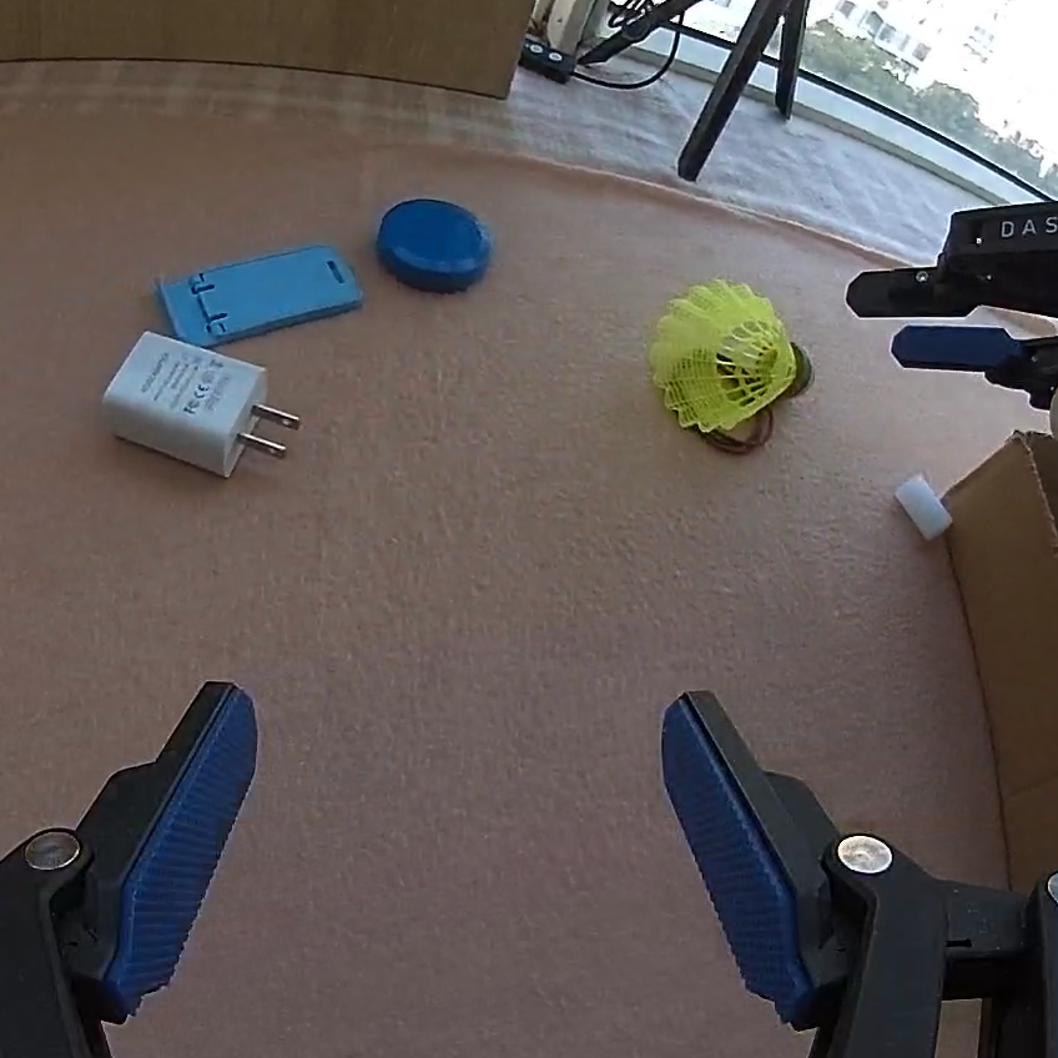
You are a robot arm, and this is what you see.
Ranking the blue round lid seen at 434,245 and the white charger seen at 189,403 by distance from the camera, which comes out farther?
The blue round lid.
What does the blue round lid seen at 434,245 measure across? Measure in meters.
0.049 m.
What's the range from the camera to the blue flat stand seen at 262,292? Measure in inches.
11.2 in.
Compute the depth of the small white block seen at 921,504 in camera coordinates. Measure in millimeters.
311 mm.
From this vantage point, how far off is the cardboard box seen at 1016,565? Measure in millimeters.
265 mm.
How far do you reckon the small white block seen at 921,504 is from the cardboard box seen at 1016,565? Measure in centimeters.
5.8 cm.
